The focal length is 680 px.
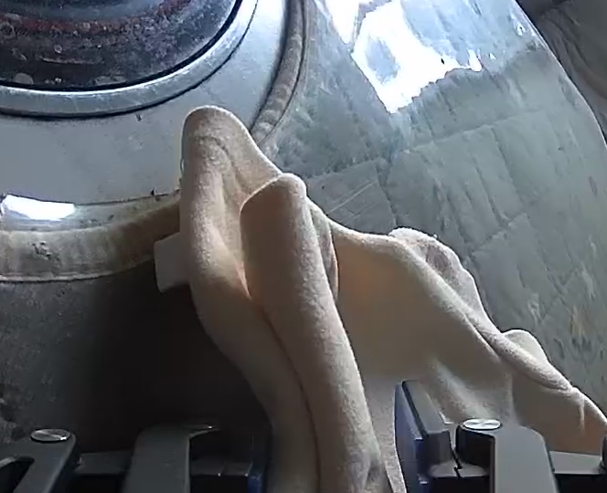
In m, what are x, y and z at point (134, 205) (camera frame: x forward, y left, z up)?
(0.170, 0.043, 0.010)

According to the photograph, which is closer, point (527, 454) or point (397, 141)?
point (527, 454)

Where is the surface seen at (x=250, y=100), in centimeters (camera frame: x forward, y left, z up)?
(22.6, 1.8, 4.9)

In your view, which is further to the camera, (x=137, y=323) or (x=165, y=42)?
(x=165, y=42)

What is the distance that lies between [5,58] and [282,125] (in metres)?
0.102

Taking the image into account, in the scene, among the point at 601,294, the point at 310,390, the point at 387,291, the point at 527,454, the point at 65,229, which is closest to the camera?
the point at 527,454

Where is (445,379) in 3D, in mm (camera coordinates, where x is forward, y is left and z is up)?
(197, -42, -40)

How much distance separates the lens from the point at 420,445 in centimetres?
11.0

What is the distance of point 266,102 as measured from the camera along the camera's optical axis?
23.2 centimetres

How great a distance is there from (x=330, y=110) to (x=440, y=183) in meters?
0.082

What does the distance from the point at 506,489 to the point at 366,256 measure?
4.10 inches

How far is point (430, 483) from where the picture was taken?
10.3cm

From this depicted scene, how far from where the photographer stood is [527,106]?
486 mm

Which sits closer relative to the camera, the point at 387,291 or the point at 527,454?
the point at 527,454

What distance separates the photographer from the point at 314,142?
0.240 metres

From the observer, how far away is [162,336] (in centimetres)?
16.0

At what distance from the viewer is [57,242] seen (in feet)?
0.477

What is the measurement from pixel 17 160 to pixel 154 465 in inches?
3.48

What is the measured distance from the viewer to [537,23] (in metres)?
2.046

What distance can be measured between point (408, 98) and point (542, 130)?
0.222 metres

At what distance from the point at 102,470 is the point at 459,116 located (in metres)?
0.312

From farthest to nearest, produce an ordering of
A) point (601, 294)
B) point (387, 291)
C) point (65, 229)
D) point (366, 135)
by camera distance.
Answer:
1. point (601, 294)
2. point (366, 135)
3. point (387, 291)
4. point (65, 229)

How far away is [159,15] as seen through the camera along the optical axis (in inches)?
7.97
